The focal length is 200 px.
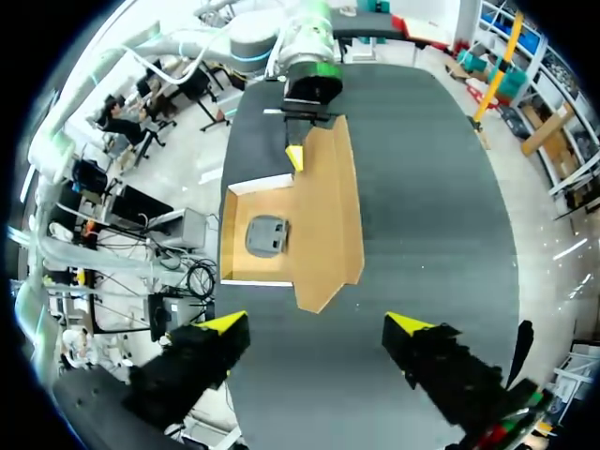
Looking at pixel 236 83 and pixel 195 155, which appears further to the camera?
pixel 195 155

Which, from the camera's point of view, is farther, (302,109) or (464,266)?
(464,266)

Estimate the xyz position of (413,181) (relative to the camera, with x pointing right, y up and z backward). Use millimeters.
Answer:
(208, 122, -356)

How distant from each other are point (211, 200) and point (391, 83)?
1.383m

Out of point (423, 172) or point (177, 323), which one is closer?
point (423, 172)

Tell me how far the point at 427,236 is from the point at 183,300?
1200mm

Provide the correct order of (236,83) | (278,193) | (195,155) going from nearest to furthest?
(278,193) → (236,83) → (195,155)

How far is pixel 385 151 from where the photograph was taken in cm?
38.0

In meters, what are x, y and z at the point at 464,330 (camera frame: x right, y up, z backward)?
(0.301, -0.180, -0.275)

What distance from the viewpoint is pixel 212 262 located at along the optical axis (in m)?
1.095

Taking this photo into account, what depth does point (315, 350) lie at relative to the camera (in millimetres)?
320

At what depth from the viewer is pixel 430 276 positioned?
1.028 ft

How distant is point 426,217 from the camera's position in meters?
0.337

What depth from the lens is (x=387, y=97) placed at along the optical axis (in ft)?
1.366

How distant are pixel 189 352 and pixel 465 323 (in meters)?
0.433

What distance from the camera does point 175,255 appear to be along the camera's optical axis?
1.054m

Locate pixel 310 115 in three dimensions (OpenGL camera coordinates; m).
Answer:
(-0.004, 0.190, -0.257)

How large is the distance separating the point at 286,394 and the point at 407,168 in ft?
1.748

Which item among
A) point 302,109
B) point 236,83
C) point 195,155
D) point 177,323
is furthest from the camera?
point 195,155

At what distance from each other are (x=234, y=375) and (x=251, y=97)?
787mm

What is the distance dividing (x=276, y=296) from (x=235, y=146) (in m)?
0.396

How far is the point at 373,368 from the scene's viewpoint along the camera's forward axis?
0.294 m

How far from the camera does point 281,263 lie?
36.2 cm
